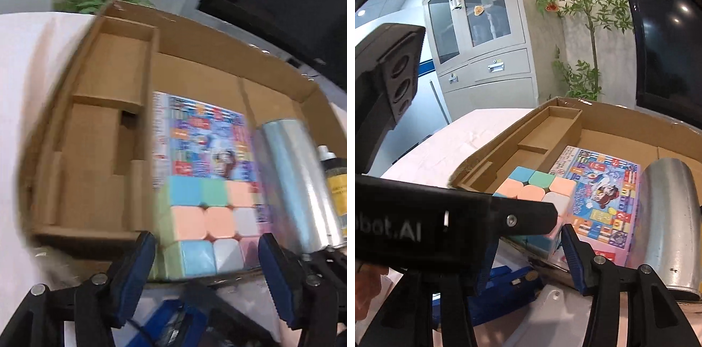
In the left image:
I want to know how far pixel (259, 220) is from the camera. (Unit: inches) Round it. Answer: 7 inches
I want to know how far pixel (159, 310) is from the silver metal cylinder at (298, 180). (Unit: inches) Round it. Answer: 7 inches
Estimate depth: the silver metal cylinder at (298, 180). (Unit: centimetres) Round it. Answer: 19 centimetres
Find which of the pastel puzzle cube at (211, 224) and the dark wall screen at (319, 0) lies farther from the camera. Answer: the dark wall screen
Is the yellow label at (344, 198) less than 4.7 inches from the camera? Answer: nope
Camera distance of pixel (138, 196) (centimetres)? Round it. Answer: 15 centimetres
